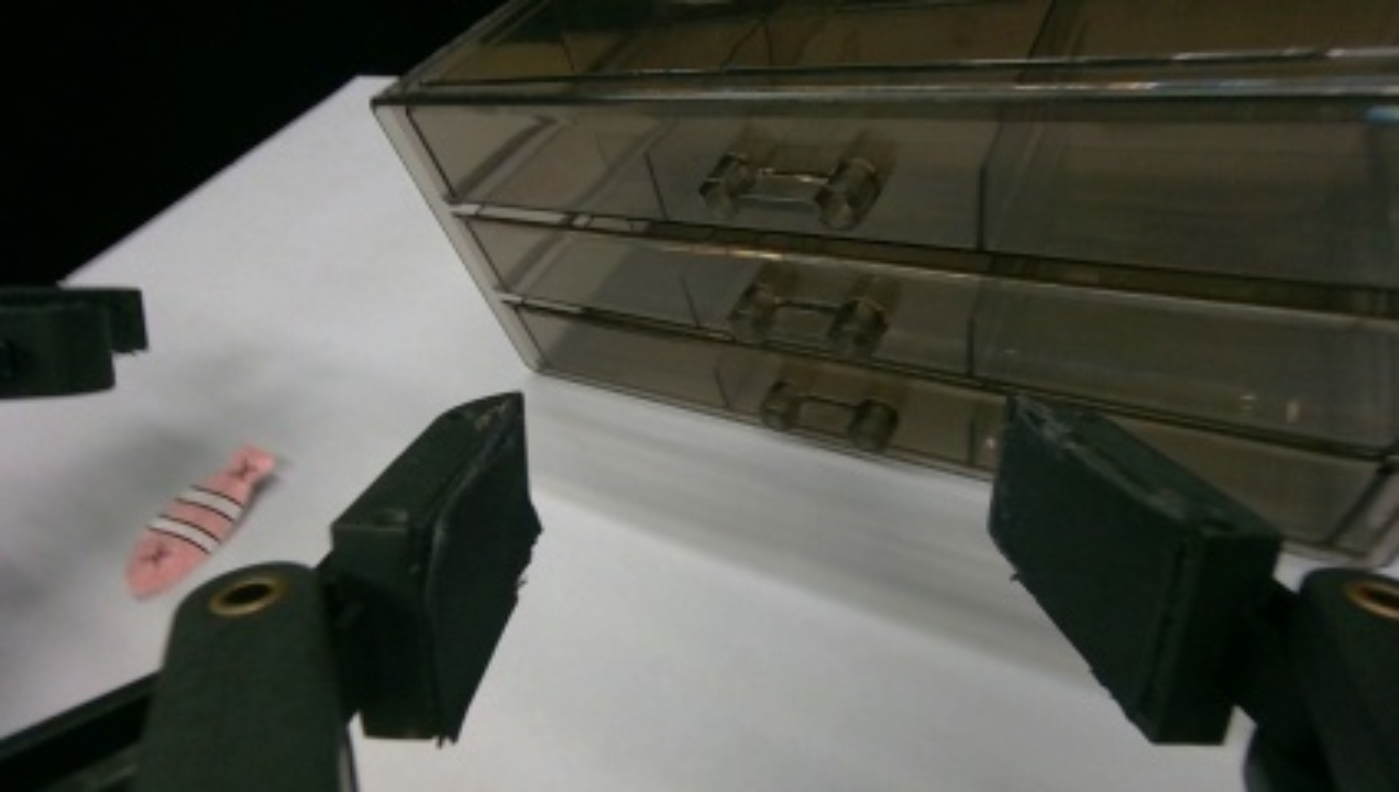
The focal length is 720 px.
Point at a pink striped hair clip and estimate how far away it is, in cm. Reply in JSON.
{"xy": [193, 529], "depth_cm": 23.8}
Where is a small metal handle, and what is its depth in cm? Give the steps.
Position in the image: (836, 189)
Opposite edges: (701, 188), (879, 193)
Size in pixels = √((879 − 701)² + (193 − 188)²) = 178 px
True size ≈ 3.5 cm
Depth = focal length × true size ÷ size in pixels = 720 × 3.5 ÷ 178 = 14.2 cm
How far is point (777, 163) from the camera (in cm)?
14.0
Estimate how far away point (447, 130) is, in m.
0.18
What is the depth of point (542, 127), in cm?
16.4
